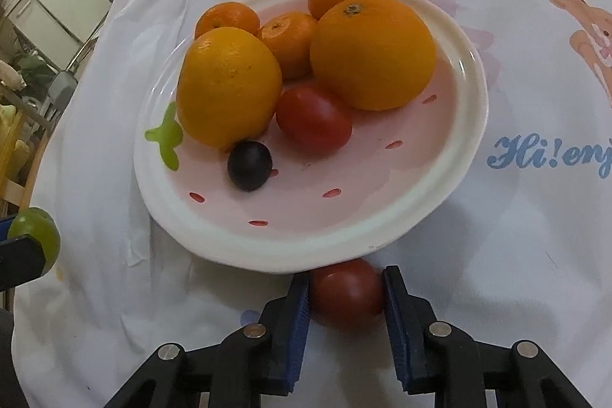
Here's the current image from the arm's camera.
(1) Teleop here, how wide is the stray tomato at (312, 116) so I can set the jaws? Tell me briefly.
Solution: 3.8 cm, roughly.
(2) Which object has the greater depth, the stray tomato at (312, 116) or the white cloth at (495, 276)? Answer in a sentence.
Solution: My answer is the stray tomato.
